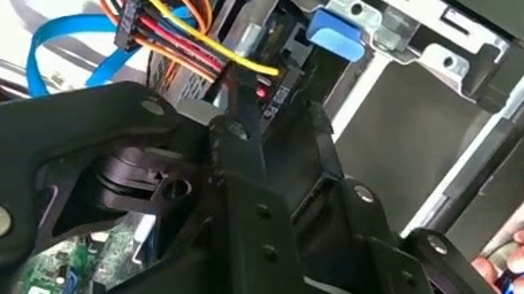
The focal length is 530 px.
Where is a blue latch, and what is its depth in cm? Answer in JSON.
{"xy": [333, 32], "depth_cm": 15.0}
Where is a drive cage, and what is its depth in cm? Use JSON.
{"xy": [398, 24], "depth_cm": 15.7}
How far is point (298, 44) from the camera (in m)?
0.161
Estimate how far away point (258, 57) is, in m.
0.166
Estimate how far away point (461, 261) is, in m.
0.119
